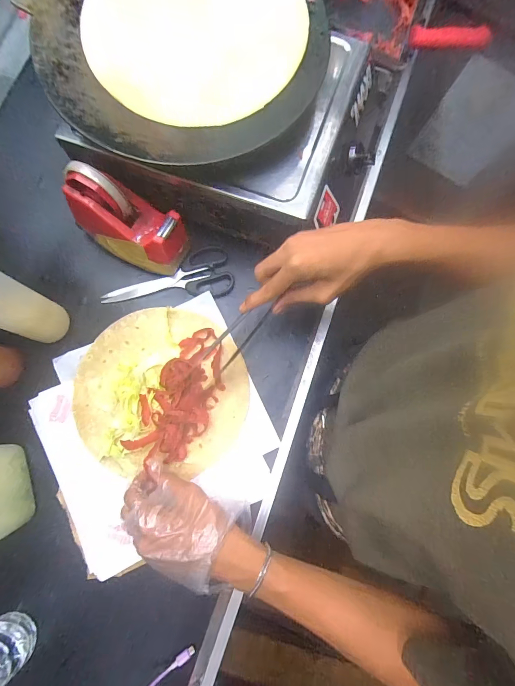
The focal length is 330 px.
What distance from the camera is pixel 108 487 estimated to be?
0.44 m

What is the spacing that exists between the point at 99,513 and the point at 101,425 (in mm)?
121

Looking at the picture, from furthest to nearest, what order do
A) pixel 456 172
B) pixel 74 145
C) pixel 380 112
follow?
pixel 456 172 → pixel 380 112 → pixel 74 145

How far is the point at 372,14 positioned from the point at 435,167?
2.231ft

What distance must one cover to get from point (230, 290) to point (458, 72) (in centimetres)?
86.1

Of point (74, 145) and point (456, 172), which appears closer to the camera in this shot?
point (74, 145)

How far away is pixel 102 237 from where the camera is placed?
1.573 ft

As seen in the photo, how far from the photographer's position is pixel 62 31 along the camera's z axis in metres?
0.40

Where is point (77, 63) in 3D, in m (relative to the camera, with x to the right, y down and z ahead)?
(-0.209, -0.321, 0.391)

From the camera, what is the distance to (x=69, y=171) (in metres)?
0.41

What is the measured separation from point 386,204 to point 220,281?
39.07 inches

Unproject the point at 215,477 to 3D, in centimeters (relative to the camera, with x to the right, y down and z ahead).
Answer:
(-5.9, 18.8, 44.2)

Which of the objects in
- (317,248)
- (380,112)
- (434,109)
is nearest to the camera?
(317,248)

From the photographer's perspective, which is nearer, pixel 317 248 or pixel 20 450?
pixel 317 248

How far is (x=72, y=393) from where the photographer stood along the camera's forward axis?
0.47 metres

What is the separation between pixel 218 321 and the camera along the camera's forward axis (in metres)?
0.50

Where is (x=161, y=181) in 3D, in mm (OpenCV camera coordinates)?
(-126, -209, 435)

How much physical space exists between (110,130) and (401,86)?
44.4 cm

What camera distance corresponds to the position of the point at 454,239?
0.37 m

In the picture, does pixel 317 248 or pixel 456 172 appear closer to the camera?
pixel 317 248

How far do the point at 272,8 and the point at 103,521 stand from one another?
754 mm

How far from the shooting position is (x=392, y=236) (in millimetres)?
362

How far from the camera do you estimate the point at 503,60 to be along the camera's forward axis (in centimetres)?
84.6
